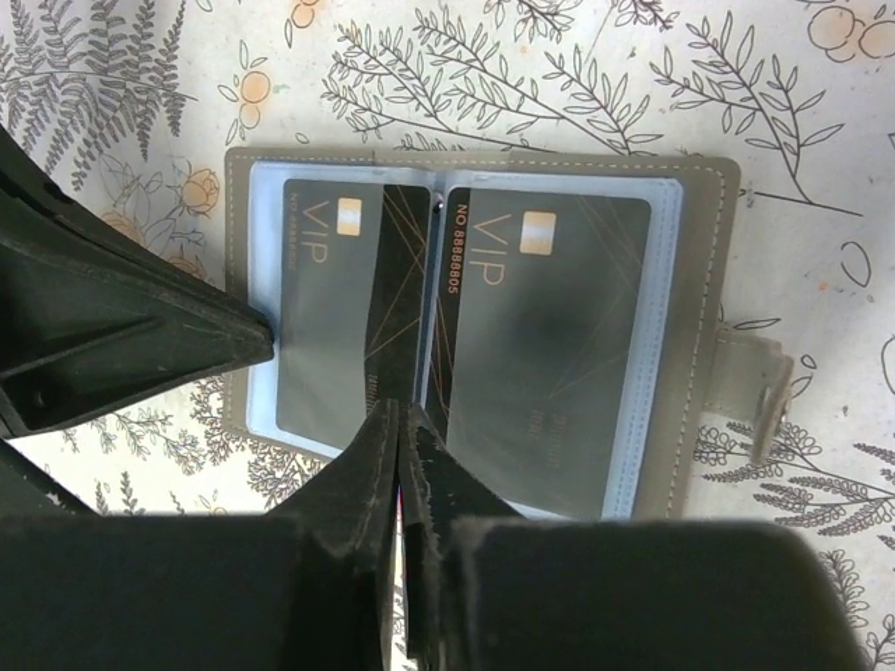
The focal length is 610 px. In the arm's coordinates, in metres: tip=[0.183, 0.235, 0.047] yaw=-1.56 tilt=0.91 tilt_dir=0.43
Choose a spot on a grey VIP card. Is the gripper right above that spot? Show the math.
Grey VIP card: at (333, 208)
Spot straight below the gripper: (449, 399)
Gap right in the image ≈ -0.036 m
Gap up in the image ≈ 0.056 m
Image right, in the arm's axes = (cos(yaw), sin(yaw)) = (cos(-1.56), sin(-1.56)) = (0.011, -1.000)
Image up, in the arm's axes = (-sin(yaw), cos(yaw)) = (1.000, 0.011)
Move = gap right * image right + gap up * image up = -0.036 * (0.011, -1.000) + 0.056 * (1.000, 0.011) = (0.056, 0.037) m
New position = tip + move = (0.183, 0.235) + (0.056, 0.037) = (0.239, 0.272) m
Distance to move = sqrt(0.056^2 + 0.037^2) = 0.067 m
Lined up (within 0.02 m)? 0.067 >= 0.02, so no
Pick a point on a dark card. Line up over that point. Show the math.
Dark card: at (543, 250)
Spot straight below the gripper: (449, 399)
Gap right in the image ≈ 0.027 m
Gap up in the image ≈ 0.042 m
Image right, in the arm's axes = (cos(yaw), sin(yaw)) = (cos(-1.56), sin(-1.56)) = (0.011, -1.000)
Image up, in the arm's axes = (-sin(yaw), cos(yaw)) = (1.000, 0.011)
Move = gap right * image right + gap up * image up = 0.027 * (0.011, -1.000) + 0.042 * (1.000, 0.011) = (0.042, -0.027) m
New position = tip + move = (0.183, 0.235) + (0.042, -0.027) = (0.225, 0.208) m
Distance to move = sqrt(0.042^2 + (-0.027)^2) = 0.050 m
Lined up to begin with (within 0.02 m)? 0.050 >= 0.02, so no
